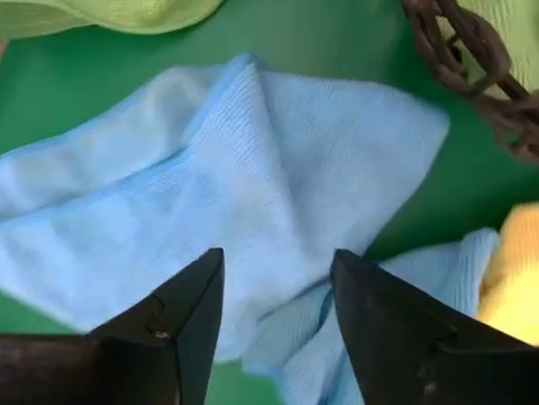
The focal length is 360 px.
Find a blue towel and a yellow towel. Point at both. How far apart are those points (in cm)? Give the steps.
Blue towel: pixel (263, 163), depth ≈ 19.2 cm
Yellow towel: pixel (538, 285), depth ≈ 17.3 cm
Offset in the image plane ≈ 14.5 cm
Depth offset = 19.2 - 17.3 = 1.9 cm
Total distance = sqrt(offset in the image plane^2 + depth offset^2) = sqrt(14.5^2 + 1.9^2) = 14.6 cm
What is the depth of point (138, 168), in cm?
22.7
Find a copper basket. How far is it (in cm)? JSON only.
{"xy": [538, 118], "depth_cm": 10.5}
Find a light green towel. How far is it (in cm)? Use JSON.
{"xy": [3, 18], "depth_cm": 18.9}
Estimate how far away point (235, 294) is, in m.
0.215
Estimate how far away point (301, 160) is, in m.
0.202
